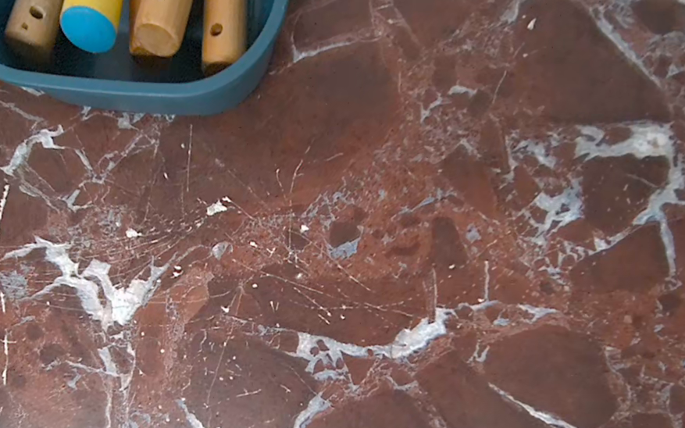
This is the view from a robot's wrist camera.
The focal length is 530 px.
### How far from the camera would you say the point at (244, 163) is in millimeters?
305 millimetres

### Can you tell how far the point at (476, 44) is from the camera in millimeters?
326 millimetres

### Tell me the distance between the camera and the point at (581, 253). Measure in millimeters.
315 millimetres

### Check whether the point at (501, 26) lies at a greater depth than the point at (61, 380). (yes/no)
Yes

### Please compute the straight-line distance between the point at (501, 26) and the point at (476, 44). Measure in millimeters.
16 millimetres

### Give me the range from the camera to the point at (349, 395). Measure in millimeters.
292 millimetres

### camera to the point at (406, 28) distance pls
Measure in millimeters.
323 millimetres

